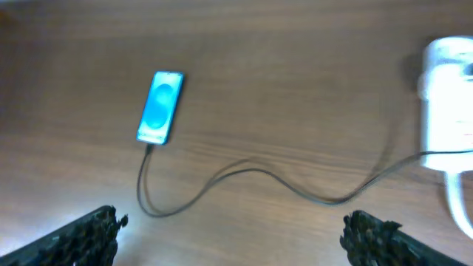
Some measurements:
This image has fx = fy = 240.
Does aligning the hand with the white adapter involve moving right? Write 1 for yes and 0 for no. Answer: 1
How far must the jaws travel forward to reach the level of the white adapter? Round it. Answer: ~27 centimetres
